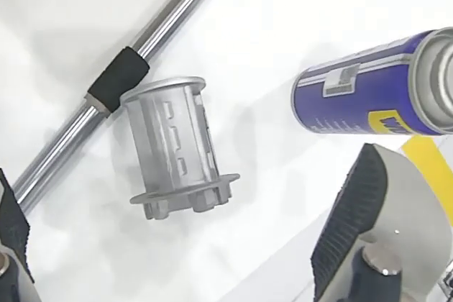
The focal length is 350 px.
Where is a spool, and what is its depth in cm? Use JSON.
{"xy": [175, 146], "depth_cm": 19.4}
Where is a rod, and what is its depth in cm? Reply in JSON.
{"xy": [168, 21], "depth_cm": 20.7}
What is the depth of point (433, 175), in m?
1.02
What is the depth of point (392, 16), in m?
0.25
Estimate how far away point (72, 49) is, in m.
0.21
